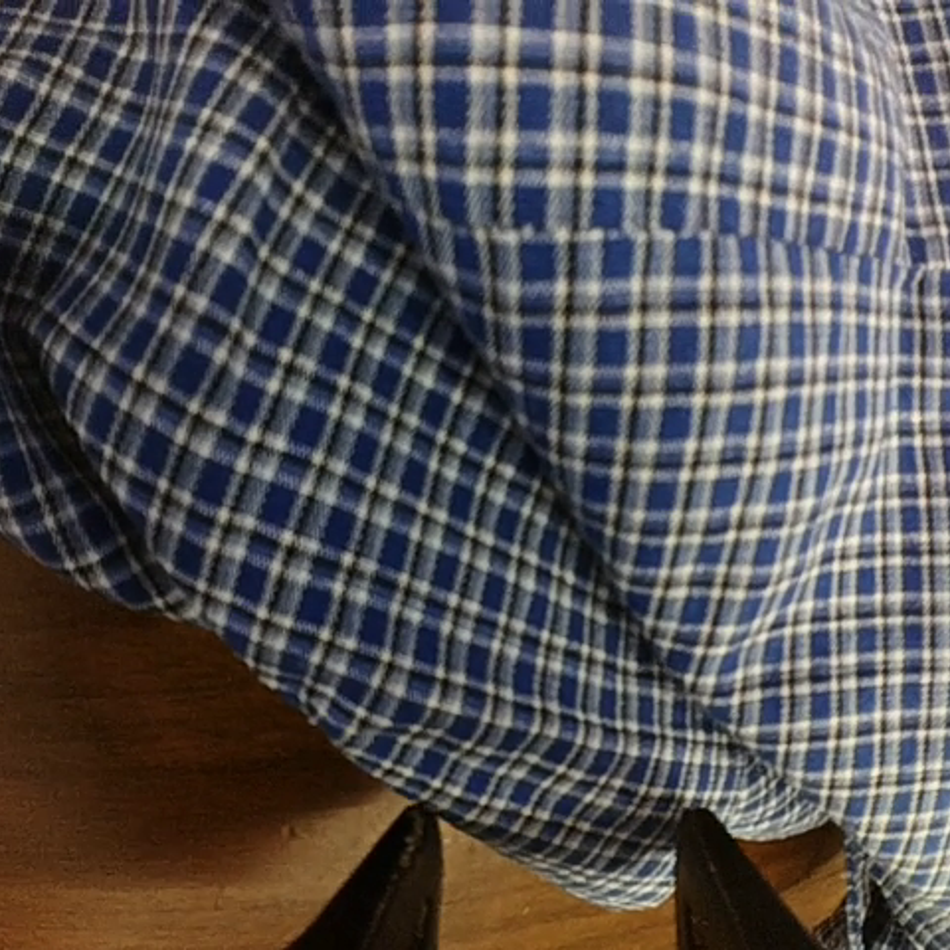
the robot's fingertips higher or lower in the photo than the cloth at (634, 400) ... lower
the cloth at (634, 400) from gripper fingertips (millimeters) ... 69
